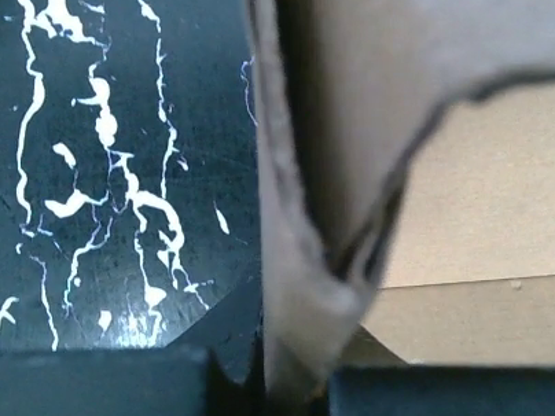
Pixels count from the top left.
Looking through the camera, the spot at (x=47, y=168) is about 22 cm away.
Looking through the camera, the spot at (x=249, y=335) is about 9 cm away.
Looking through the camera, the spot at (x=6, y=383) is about 3 cm away.
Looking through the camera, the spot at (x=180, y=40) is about 22 cm away.
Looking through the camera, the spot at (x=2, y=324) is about 21 cm away.
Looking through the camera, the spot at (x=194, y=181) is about 22 cm away.
